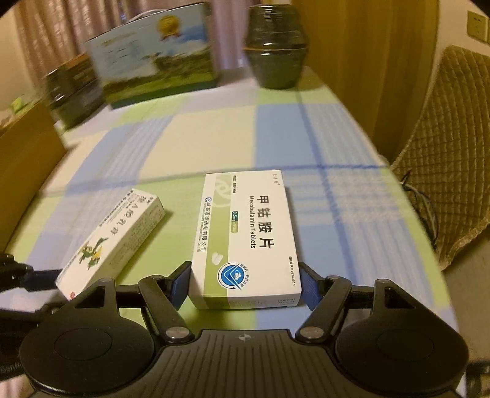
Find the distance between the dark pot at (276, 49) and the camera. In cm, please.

32.6cm

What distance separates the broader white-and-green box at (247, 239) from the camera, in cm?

14.3cm

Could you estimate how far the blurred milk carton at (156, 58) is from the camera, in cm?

37.4cm

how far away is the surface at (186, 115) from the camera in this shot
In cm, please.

36.5cm

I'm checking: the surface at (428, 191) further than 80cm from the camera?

no

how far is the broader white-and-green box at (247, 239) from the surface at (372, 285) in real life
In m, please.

0.107m

